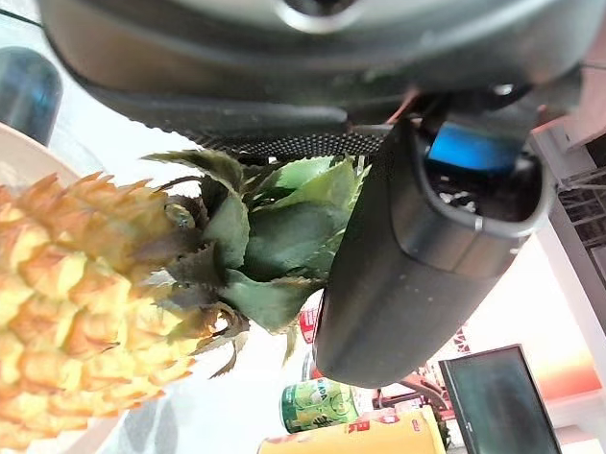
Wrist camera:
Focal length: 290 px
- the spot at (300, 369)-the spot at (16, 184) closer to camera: the spot at (16, 184)
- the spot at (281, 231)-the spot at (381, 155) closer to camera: the spot at (381, 155)
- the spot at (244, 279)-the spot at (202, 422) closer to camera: the spot at (244, 279)
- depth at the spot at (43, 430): 94 millimeters
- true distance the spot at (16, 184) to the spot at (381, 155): 208 millimeters
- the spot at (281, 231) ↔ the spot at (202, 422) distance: 293 millimeters
